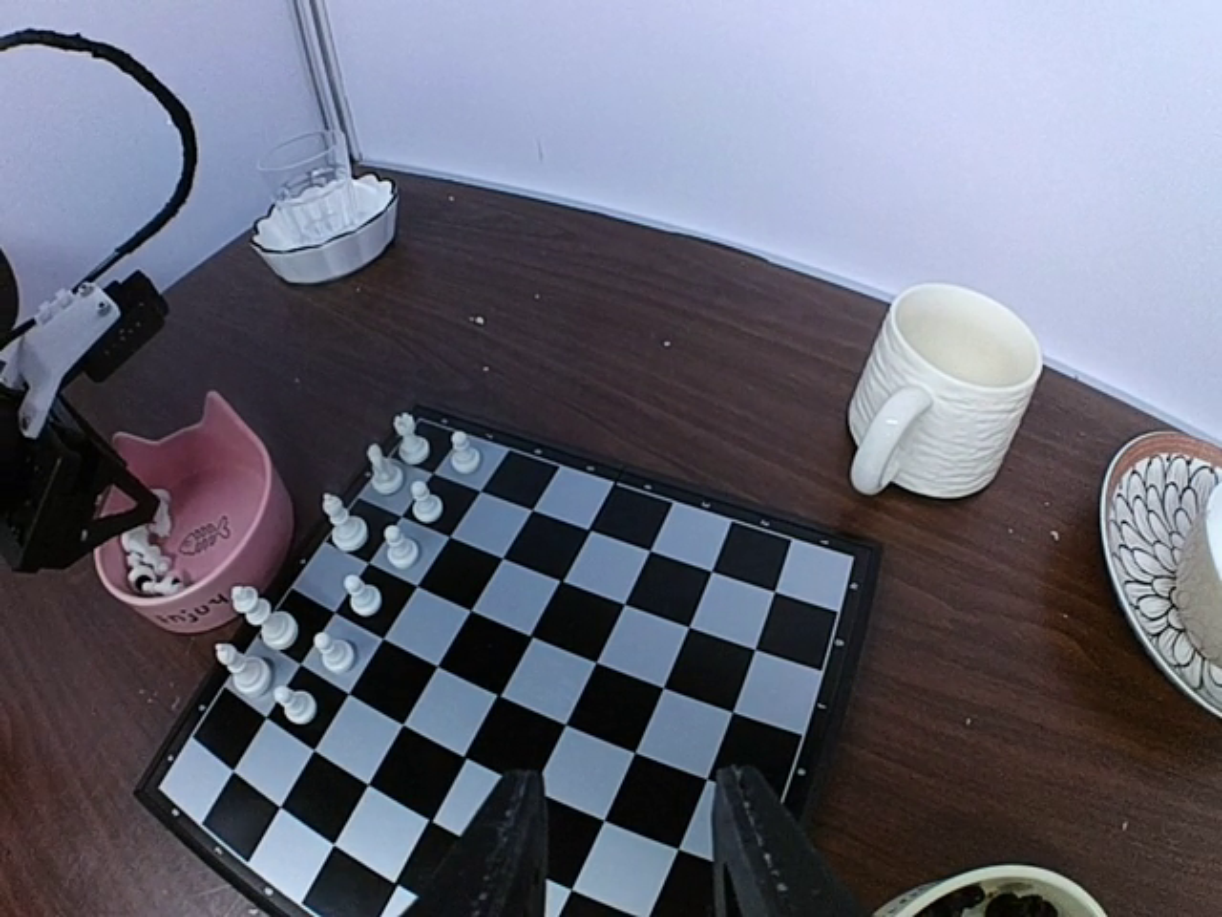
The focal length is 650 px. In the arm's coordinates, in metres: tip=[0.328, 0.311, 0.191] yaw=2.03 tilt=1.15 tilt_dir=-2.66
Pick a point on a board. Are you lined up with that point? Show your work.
Board: pixel (617, 631)
Where the gripper would land if it went straight down: (650, 880)
Gap right in the image ≈ -0.012 m
Gap up in the image ≈ 0.111 m
Image right, in the arm's axes = (cos(yaw), sin(yaw)) = (cos(2.03), sin(2.03)) = (-0.443, 0.896)
Image up, in the arm's axes = (-sin(yaw), cos(yaw)) = (-0.896, -0.443)
Move = gap right × image right + gap up × image up = -0.012 × (-0.443, 0.896) + 0.111 × (-0.896, -0.443) = (-0.094, -0.060) m
New position = tip + move = (0.328, 0.311) + (-0.094, -0.060) = (0.234, 0.251) m
Length of the move = √((-0.094)² + (-0.060)²) = 0.112 m
Lined up (within 0.02 m)? 0.112 ≥ 0.02, so no
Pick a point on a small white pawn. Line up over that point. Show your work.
Small white pawn: pixel (363, 597)
Where the gripper would land if it went straight down: (650, 880)
Gap right in the image ≈ -0.133 m
Gap up in the image ≈ 0.121 m
Image right, in the arm's axes = (cos(yaw), sin(yaw)) = (cos(2.03), sin(2.03)) = (-0.443, 0.896)
Image up, in the arm's axes = (-sin(yaw), cos(yaw)) = (-0.896, -0.443)
Move = gap right × image right + gap up × image up = -0.133 × (-0.443, 0.896) + 0.121 × (-0.896, -0.443) = (-0.049, -0.173) m
New position = tip + move = (0.328, 0.311) + (-0.049, -0.173) = (0.279, 0.138) m
Length of the move = √((-0.049)² + (-0.173)²) = 0.180 m
Lined up before the move (within 0.02 m)? 0.180 ≥ 0.02, so no
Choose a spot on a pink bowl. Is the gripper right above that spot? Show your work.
Pink bowl: pixel (231, 511)
Where the gripper would land if it went straight down: (650, 880)
Gap right in the image ≈ -0.245 m
Gap up in the image ≈ 0.184 m
Image right, in the arm's axes = (cos(yaw), sin(yaw)) = (cos(2.03), sin(2.03)) = (-0.443, 0.896)
Image up, in the arm's axes = (-sin(yaw), cos(yaw)) = (-0.896, -0.443)
Move = gap right × image right + gap up × image up = -0.245 × (-0.443, 0.896) + 0.184 × (-0.896, -0.443) = (-0.056, -0.301) m
New position = tip + move = (0.328, 0.311) + (-0.056, -0.301) = (0.272, 0.010) m
Length of the move = √((-0.056)² + (-0.301)²) = 0.306 m
Lined up (within 0.02 m)? 0.306 ≥ 0.02, so no
